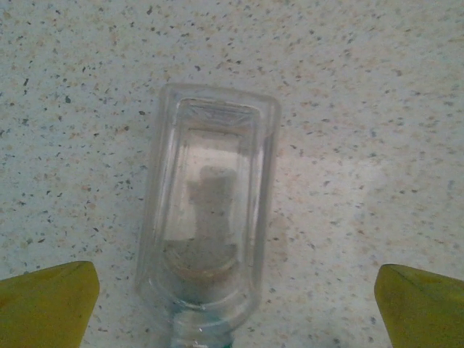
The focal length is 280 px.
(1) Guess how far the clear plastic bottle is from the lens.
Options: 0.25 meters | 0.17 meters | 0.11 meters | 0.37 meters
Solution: 0.17 meters
